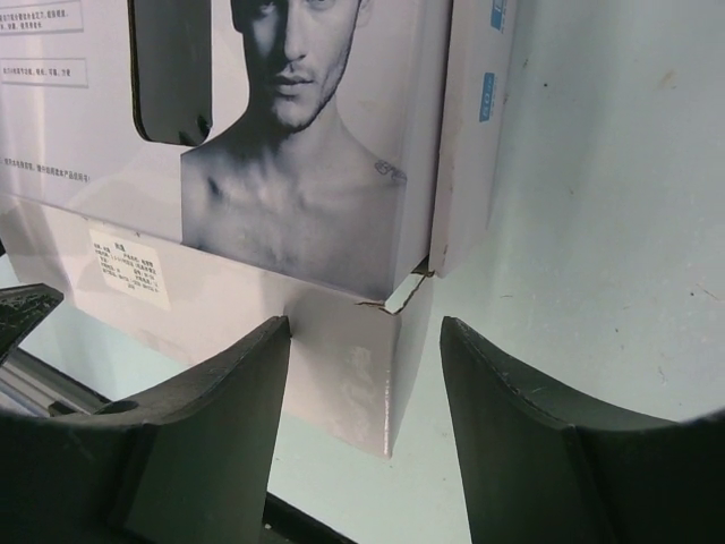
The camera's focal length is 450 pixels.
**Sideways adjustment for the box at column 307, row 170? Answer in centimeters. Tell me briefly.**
Close to 1.6 cm to the left.

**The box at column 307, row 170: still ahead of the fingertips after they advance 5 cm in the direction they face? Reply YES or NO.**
NO

